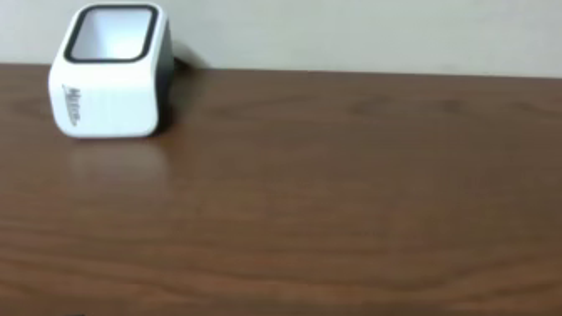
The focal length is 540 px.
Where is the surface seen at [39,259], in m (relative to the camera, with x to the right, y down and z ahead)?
(-0.152, 0.065, 0.371)

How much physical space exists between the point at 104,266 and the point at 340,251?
15.0 cm

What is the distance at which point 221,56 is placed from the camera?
0.618m

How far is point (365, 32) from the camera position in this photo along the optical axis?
0.579 meters

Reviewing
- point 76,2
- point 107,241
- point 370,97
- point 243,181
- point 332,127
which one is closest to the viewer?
point 107,241

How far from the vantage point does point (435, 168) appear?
436 mm

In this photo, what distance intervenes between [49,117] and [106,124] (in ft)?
0.273

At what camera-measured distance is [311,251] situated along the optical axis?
36.1 cm

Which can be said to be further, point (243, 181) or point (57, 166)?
point (57, 166)

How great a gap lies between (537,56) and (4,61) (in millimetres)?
599

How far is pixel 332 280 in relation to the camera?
337 millimetres

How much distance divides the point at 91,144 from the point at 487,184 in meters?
0.337

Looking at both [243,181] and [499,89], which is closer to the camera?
[243,181]

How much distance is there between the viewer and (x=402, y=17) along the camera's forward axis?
0.564 m

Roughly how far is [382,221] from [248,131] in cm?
17.3

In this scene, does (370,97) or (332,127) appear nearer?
(332,127)

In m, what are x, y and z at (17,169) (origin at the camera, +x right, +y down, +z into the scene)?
(-0.208, 0.009, 0.466)

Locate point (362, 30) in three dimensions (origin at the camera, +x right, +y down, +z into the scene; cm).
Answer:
(8.9, -13.7, 57.8)

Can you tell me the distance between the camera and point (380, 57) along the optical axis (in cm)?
59.0

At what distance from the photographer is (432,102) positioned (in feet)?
1.751

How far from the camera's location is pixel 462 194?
1.321 ft

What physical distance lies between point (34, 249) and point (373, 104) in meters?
0.318

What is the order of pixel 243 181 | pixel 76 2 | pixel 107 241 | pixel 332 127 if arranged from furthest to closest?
1. pixel 76 2
2. pixel 332 127
3. pixel 243 181
4. pixel 107 241
